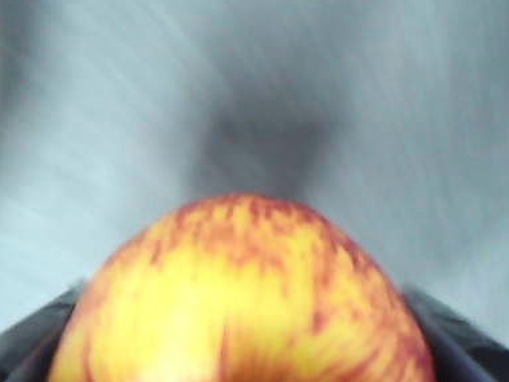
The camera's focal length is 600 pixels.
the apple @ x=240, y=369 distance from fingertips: 2.1 inches
